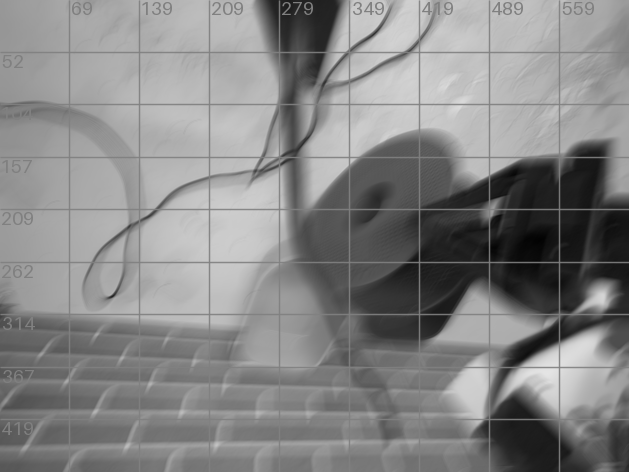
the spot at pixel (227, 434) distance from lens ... 43 cm.
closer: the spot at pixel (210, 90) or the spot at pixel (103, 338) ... The spot at pixel (210, 90).
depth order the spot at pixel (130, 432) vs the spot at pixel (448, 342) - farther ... The spot at pixel (448, 342).
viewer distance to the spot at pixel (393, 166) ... 29 cm.
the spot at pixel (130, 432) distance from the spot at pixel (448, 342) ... 64 cm.
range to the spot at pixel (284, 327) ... 54 cm.
